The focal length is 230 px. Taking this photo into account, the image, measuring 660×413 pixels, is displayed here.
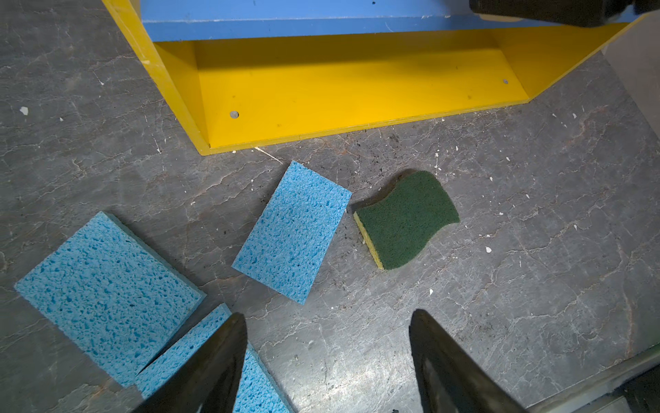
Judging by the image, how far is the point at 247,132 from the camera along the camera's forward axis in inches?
10.37

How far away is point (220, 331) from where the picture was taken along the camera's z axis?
80 millimetres

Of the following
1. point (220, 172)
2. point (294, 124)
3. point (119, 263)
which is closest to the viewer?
point (119, 263)

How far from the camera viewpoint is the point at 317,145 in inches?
11.38

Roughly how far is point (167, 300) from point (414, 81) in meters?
0.386

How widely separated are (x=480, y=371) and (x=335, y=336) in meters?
0.187

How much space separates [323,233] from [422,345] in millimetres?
161

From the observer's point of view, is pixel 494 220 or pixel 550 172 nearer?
pixel 494 220

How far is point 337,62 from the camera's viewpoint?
1.058 feet

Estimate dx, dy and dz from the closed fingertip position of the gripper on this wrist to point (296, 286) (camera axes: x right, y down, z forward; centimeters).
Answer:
(-3.1, 2.8, 12.4)

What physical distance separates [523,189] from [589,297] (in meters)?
0.148

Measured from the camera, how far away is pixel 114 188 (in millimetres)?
230

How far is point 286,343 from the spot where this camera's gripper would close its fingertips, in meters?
0.151

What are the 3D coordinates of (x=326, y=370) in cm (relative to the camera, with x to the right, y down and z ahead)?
(-0.3, 15.2, 21.7)

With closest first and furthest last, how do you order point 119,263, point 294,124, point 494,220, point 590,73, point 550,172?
1. point 119,263
2. point 294,124
3. point 494,220
4. point 550,172
5. point 590,73

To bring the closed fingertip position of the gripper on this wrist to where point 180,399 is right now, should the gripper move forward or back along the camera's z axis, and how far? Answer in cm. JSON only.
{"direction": "back", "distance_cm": 3.8}

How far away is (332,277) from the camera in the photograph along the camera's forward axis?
243 mm

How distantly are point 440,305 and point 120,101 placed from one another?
16.41 inches

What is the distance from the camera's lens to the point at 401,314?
0.245 m

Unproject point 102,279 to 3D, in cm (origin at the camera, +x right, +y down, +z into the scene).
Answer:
(-19.1, 6.5, 19.4)

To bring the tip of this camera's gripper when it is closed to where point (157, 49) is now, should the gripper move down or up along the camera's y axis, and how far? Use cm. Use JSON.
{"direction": "up", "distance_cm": 13.7}

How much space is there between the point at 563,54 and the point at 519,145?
12.2 cm

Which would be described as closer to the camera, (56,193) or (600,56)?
(56,193)

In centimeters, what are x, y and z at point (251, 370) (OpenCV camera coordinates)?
(-6.5, 13.6, 19.4)

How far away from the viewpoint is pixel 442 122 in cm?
34.2

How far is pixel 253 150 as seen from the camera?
0.270 m

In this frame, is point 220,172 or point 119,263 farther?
point 220,172
